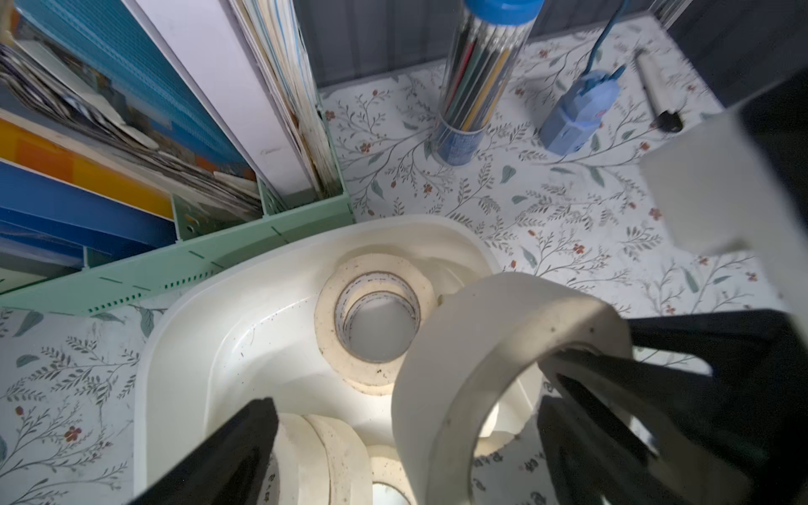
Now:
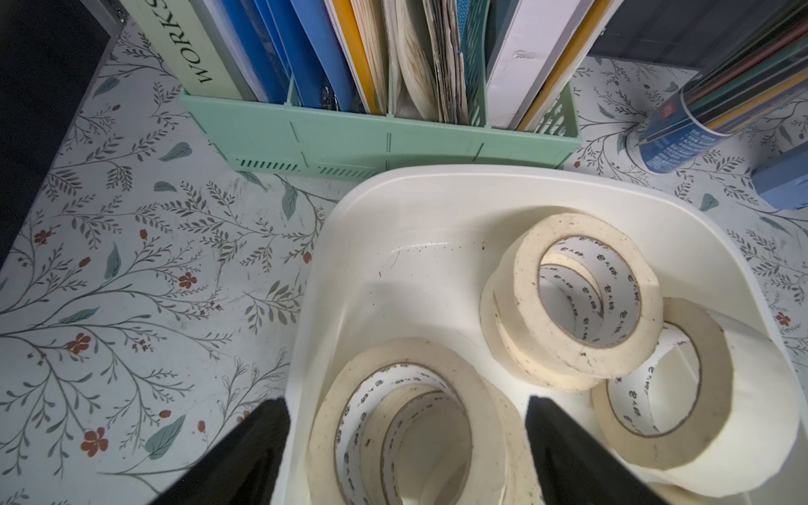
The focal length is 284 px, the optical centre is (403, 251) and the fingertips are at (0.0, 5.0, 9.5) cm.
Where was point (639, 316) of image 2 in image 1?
[419, 321]
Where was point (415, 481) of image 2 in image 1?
out of view
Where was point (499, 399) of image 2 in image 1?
[327, 431]
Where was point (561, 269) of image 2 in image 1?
[379, 293]
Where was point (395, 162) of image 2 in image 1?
[218, 260]
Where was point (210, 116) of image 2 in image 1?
[24, 302]
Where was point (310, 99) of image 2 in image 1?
[115, 249]
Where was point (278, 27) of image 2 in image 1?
[33, 227]
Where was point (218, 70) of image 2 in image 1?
[2, 272]
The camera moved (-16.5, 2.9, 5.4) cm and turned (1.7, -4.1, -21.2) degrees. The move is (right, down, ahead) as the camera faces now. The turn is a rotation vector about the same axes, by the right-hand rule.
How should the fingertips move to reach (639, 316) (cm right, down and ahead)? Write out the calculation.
Match in image 1: (419, 321)
Lens distortion: small
Without the rotation = (419, 321) rotated by (-1.7, 4.1, 21.2) degrees = (411, 335)
Parallax in x = 411 - 639 = -228 px
Pixels from centre = 411 - 403 = 8 px
Depth = (focal length × move right - pixels from centre × move ahead) / parallax = (284 × (-16.5) - 8 × 5.4) / (-228) = (-4686 - 43.2) / (-228) = -4729.2 / (-228) = 20.7 cm
Right of the camera ≈ 17.3 cm
Down from the camera ≈ 4.4 cm
Offset = (right, down, depth) - fingertips = (17.3, 4.4, 20.7) - (0.0, 5.0, 9.5) = (17.3, -0.6, 11.2) cm
Would the fingertips close on that exact spot? no
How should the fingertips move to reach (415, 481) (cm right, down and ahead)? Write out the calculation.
Match in image 1: out of view, so can't triangulate
Depth ≈ 22.8 cm
Right of the camera ≈ 1.0 cm
Down from the camera ≈ 17.3 cm
Offset = (right, down, depth) - fingertips = (1.0, 17.3, 22.8) - (0.0, 5.0, 9.5) = (1.0, 12.3, 13.3) cm
Would the fingertips close on that exact spot? no
